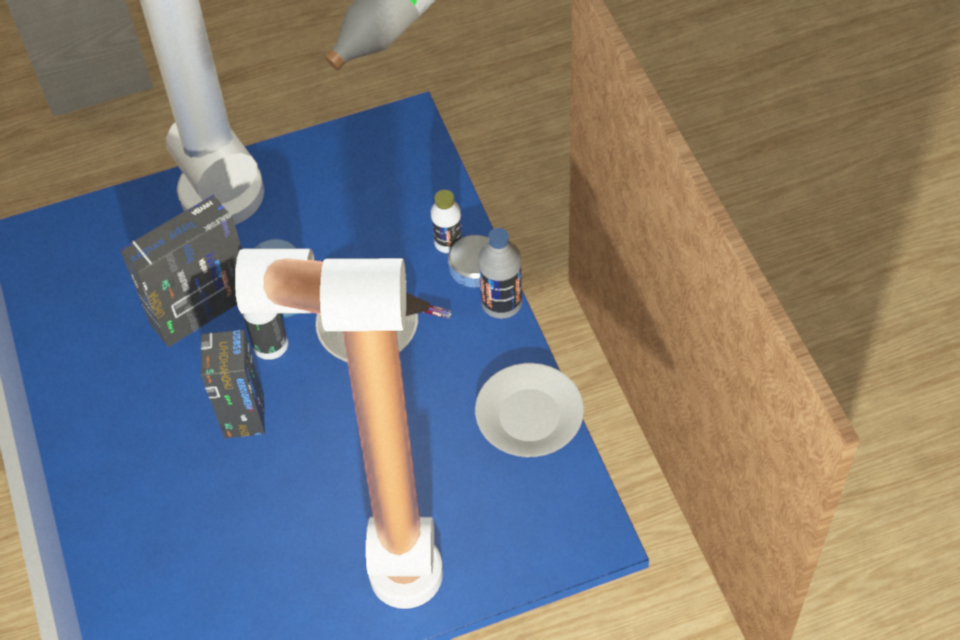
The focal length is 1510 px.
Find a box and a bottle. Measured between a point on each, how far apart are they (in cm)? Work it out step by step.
Box: at (232, 383), depth ≈ 215.2 cm
Bottle: at (500, 275), depth ≈ 228.3 cm
Gap across the image ≈ 41.4 cm
Depth gap = 228.3 - 215.2 = 13.1 cm
Total distance = sqrt(gap across the image^2 + depth gap^2) = sqrt(41.4^2 + 13.1^2) = 43.4 cm
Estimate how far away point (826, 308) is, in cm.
324.9
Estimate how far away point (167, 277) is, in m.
2.254
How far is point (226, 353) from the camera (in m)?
2.145
